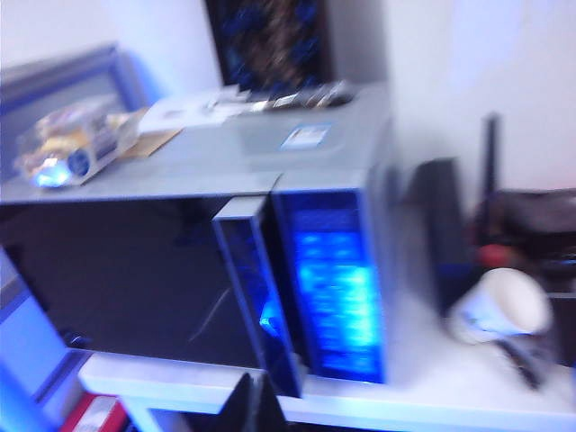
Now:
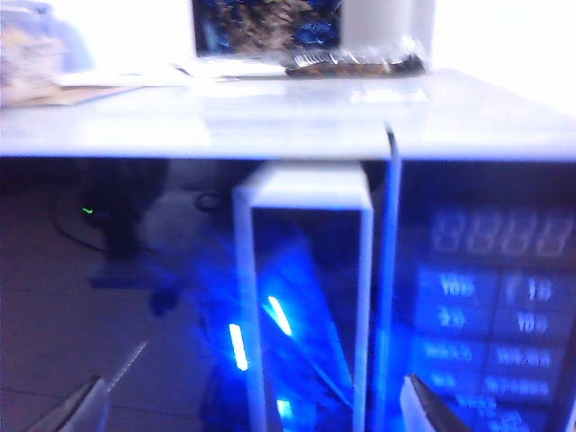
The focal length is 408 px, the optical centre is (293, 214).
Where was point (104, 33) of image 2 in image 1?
[157, 53]
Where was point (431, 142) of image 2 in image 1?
[288, 184]
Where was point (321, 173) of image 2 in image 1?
[242, 202]
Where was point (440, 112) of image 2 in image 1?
[311, 160]
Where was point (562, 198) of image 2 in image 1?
[338, 204]
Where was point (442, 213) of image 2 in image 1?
[297, 211]
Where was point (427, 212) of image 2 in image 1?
[291, 211]
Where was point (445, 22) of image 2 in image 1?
[399, 34]
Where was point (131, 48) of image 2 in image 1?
[178, 62]
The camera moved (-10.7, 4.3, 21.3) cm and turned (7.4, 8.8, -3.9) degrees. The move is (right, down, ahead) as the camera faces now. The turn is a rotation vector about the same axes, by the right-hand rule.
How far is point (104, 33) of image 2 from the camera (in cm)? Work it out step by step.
Same point in image 1: (157, 53)
Lens distortion: small
Corrected for the turn = (157, 53) rotated by (-7.4, -8.8, 3.9) degrees = (101, 92)
Parallax in y = 92 - 33 = 59 px
Pixels from centre = 92 - 214 = -122 px
Depth = (focal length · move down - pixels from centre · move ahead) / parallax = (408 · 4.3 - (-122) · 21.3) / 59 = (1754.4 - (-2598.6)) / 59 = 4353 / 59 = 73.8 cm
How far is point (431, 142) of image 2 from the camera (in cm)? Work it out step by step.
Same point in image 1: (288, 184)
Lens distortion: small
Corrected for the turn = (288, 184) rotated by (-7.4, -8.8, 3.9) degrees = (225, 234)
Parallax in x = 225 - 431 = -206 px
Pixels from centre = 225 - 293 = -68 px
Depth = (focal length · move right - pixels from centre · move ahead) / parallax = (408 · (-10.7) - (-68) · 21.3) / (-206) = (-4365.6 - (-1448.4)) / (-206) = -2917.2 / (-206) = 14.2 cm
